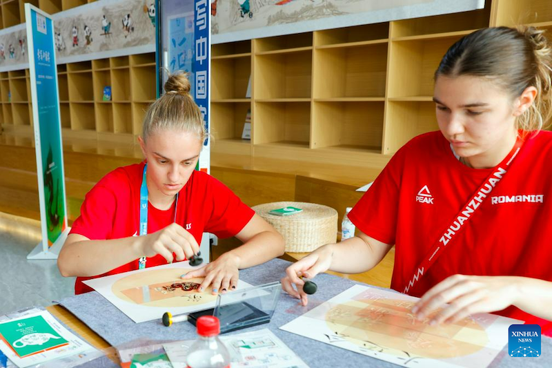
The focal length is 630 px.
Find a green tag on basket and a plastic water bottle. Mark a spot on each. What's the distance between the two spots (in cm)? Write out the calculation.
Green tag on basket: pixel (286, 211), depth ≈ 272.0 cm
Plastic water bottle: pixel (208, 346), depth ≈ 121.1 cm
Offset in the image plane ≈ 25.8 cm
Depth offset = 272.0 - 121.1 = 150.9 cm
Total distance = sqrt(offset in the image plane^2 + depth offset^2) = sqrt(25.8^2 + 150.9^2) = 153.1 cm
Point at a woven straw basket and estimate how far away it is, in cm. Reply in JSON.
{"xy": [302, 224], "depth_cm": 259.4}
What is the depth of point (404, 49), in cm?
367.7
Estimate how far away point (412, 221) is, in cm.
172.6
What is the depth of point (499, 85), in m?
1.496
